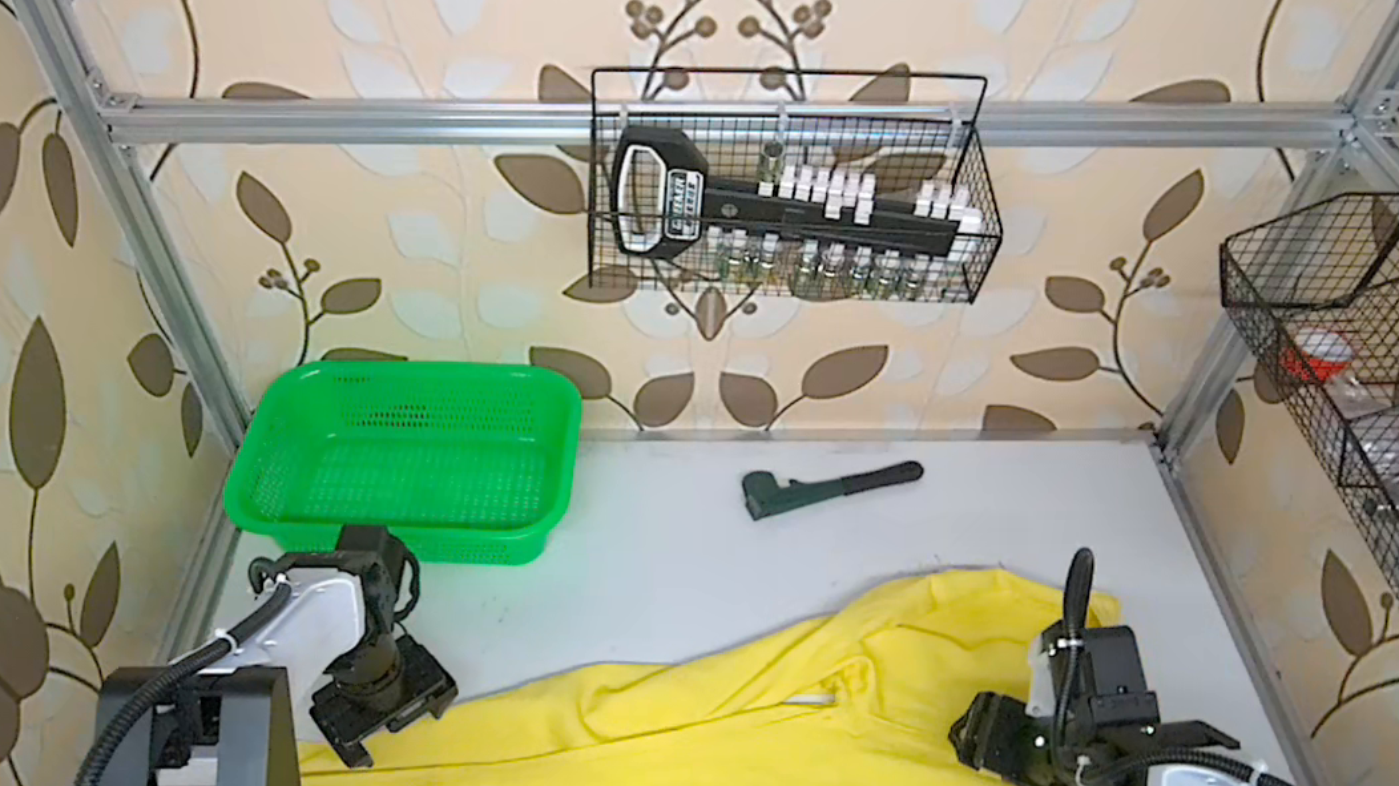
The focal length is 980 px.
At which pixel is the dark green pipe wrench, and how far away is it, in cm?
(763, 495), 115.6 cm
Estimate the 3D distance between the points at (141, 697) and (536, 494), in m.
0.716
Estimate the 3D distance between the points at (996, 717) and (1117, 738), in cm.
16.8
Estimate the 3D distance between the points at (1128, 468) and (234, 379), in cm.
111.0
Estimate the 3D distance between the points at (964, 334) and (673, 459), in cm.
37.7
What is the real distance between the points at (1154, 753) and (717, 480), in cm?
66.6
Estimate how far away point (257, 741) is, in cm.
50.1
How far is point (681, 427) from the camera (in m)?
1.255
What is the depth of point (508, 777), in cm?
93.1
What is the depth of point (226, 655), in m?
0.547
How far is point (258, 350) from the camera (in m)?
1.175
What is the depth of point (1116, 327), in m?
1.139
